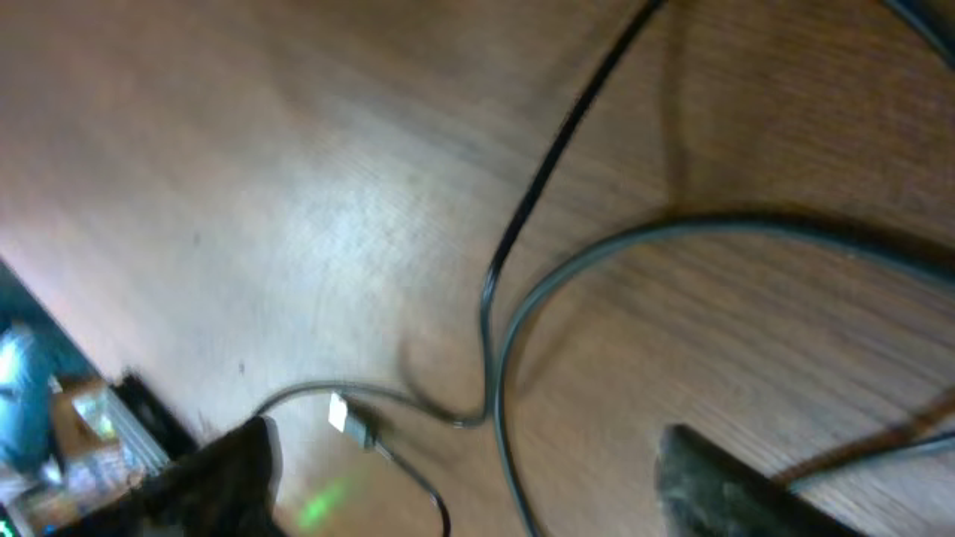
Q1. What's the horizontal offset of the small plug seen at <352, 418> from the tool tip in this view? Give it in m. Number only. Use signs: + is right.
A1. -0.060

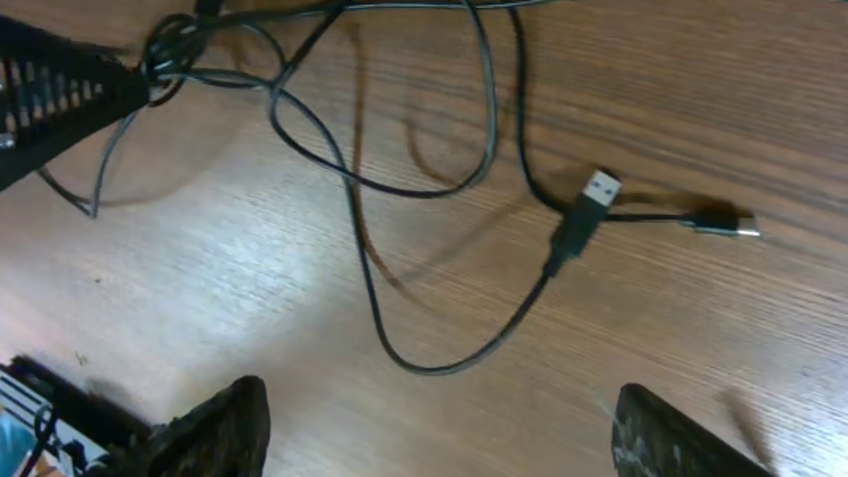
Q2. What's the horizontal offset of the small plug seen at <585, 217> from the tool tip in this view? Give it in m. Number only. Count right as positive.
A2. 0.059

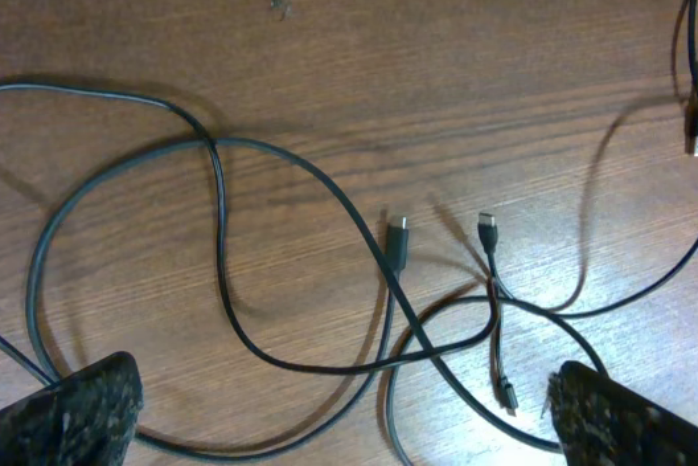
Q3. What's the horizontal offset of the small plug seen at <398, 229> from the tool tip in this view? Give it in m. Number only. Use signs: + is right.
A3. 0.024

